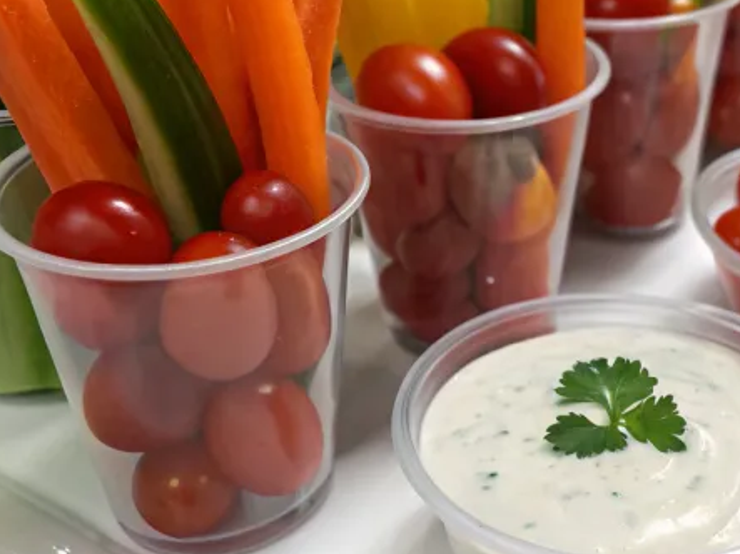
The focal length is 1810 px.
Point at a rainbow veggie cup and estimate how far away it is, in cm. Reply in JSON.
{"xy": [197, 369], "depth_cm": 32.1}
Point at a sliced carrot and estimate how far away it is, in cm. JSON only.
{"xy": [201, 4], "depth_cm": 33.2}
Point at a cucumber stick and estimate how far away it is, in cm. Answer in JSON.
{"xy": [152, 84], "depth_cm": 32.2}
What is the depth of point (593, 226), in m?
0.467
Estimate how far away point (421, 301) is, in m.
0.400
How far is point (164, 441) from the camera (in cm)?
33.0
